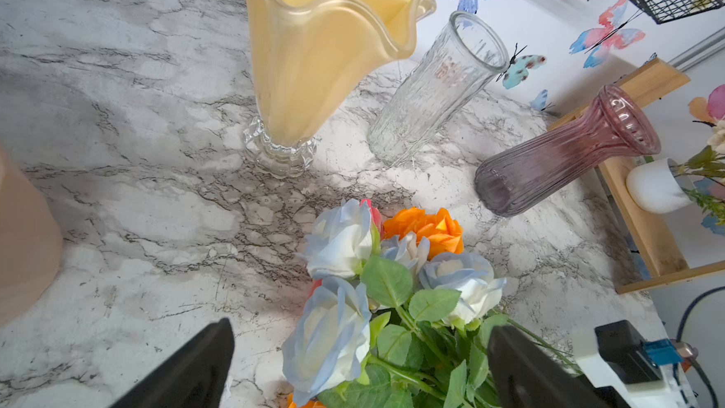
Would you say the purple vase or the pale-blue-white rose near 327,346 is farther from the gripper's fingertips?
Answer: The purple vase
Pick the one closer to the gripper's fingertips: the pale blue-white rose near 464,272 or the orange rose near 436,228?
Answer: The pale blue-white rose
